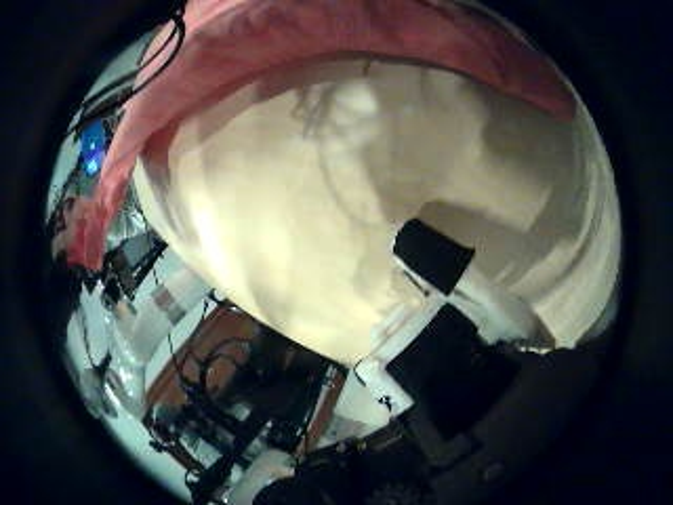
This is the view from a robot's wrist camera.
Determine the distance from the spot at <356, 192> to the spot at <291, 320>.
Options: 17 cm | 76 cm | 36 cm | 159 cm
17 cm
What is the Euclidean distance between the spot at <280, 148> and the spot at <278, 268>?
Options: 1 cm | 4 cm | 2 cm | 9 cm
9 cm
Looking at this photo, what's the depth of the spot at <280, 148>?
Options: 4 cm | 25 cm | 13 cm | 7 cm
7 cm
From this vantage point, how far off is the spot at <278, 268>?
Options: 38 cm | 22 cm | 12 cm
12 cm
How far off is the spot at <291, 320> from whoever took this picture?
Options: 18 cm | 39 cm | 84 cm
18 cm
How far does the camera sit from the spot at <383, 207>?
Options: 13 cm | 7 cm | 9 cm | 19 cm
7 cm
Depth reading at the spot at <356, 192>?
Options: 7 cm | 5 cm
7 cm
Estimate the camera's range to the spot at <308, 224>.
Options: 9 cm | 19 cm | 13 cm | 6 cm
9 cm
